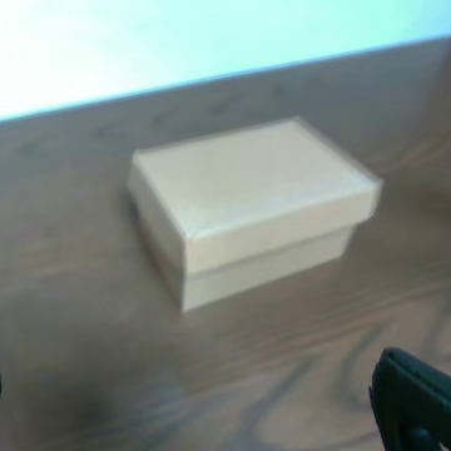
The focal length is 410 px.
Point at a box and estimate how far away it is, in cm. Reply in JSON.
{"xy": [252, 196], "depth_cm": 35.7}
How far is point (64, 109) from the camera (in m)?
0.667
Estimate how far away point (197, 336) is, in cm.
37.7
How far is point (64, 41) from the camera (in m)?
0.617
